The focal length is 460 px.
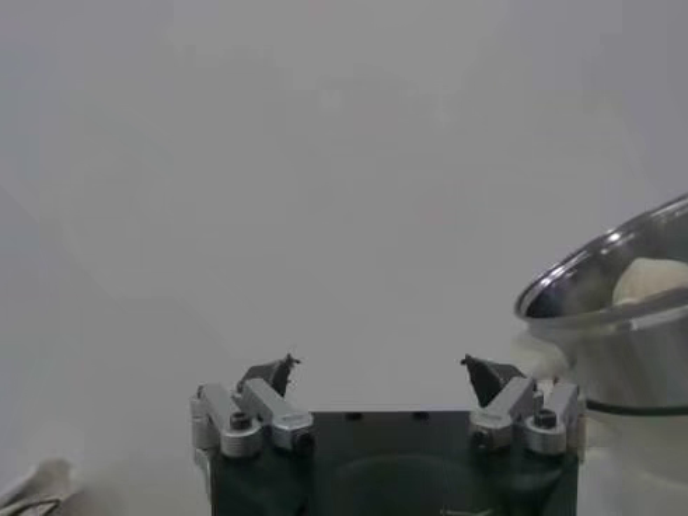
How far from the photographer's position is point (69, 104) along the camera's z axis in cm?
60.2

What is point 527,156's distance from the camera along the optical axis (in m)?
0.565

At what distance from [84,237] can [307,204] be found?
302 mm

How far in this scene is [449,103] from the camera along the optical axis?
22.31 inches

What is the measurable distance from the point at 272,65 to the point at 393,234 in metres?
0.261

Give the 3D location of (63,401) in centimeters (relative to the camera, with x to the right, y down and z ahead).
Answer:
(-38.6, 19.8, 63.9)

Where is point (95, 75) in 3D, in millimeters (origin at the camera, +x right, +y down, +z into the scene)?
(-318, -234, 596)

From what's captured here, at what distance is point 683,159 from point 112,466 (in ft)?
2.769

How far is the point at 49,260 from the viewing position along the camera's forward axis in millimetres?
624

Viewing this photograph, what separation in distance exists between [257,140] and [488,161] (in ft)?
0.959

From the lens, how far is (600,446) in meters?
0.321

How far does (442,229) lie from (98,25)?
1.662 feet

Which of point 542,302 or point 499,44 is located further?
point 499,44

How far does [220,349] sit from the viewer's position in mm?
616

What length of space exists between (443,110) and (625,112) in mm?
220

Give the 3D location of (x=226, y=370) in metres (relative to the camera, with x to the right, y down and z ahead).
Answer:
(-0.156, 0.150, 0.616)

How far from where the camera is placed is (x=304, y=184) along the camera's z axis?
0.590 metres

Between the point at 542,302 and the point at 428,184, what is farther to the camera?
the point at 428,184

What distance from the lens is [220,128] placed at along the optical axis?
1.938 ft

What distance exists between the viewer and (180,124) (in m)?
0.594
